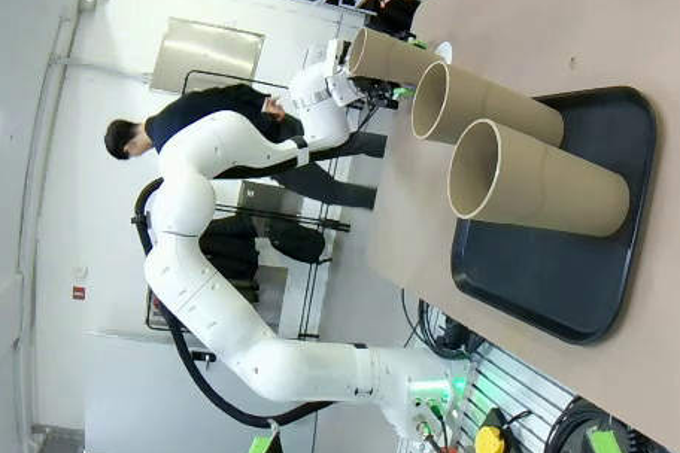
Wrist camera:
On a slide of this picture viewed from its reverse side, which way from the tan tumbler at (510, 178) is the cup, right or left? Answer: right
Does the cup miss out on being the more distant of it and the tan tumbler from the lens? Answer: no
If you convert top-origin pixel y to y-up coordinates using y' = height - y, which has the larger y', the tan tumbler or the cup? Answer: the cup
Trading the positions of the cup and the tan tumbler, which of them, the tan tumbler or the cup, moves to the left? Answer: the tan tumbler
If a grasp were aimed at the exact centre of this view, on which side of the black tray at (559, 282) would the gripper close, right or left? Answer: left
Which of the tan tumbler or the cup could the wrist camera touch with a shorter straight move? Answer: the tan tumbler
